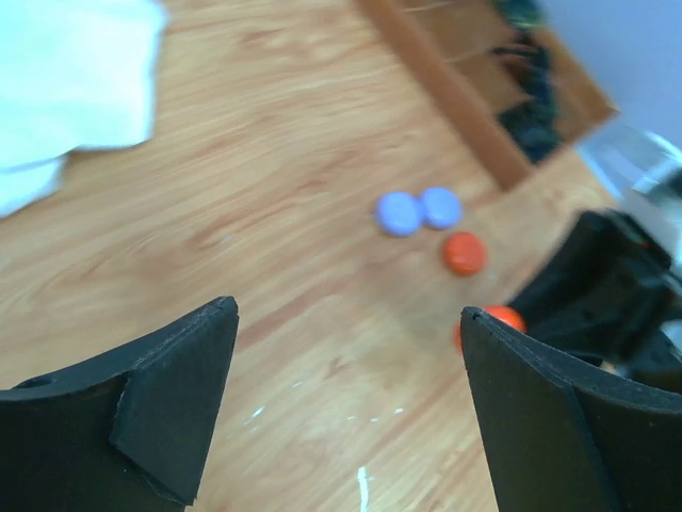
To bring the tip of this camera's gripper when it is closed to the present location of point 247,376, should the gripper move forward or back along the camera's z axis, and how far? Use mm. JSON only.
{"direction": "forward", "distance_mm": 188}

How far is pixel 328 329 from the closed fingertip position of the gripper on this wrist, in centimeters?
23.3

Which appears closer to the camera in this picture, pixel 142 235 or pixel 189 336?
pixel 189 336

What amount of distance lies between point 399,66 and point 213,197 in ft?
1.057

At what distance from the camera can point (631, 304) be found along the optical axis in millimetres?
239

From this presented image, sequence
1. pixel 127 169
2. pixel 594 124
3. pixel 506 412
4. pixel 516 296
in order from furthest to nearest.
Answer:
1. pixel 594 124
2. pixel 127 169
3. pixel 516 296
4. pixel 506 412

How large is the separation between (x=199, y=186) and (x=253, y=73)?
0.522 feet

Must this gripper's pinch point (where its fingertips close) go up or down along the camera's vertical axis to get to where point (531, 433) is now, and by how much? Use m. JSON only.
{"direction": "down", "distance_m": 0.019}

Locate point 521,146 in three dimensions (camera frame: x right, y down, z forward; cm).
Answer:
(21.1, -13.7, 50.1)

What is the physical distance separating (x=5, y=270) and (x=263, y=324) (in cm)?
19.4

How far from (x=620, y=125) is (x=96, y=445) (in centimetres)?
77.7

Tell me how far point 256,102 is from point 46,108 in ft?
0.621

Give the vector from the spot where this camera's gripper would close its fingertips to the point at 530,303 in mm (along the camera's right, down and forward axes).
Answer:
(132, 13, 148)

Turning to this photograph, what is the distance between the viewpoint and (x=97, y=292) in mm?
320

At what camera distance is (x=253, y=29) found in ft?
1.577

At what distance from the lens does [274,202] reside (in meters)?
0.405

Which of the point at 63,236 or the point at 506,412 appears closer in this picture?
the point at 506,412

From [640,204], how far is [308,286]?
0.260 metres

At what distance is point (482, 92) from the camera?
0.577 m

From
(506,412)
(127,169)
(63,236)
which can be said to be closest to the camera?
(506,412)

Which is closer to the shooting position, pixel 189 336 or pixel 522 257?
pixel 189 336

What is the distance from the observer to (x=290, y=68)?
47.8 cm

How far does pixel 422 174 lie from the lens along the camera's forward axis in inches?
19.30

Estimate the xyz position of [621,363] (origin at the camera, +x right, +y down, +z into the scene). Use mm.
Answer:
(187, 70, 280)

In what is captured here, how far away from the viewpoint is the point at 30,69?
1.102 feet

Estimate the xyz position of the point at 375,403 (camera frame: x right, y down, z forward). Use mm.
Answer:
(25, 127, 366)

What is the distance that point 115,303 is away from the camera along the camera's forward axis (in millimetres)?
322
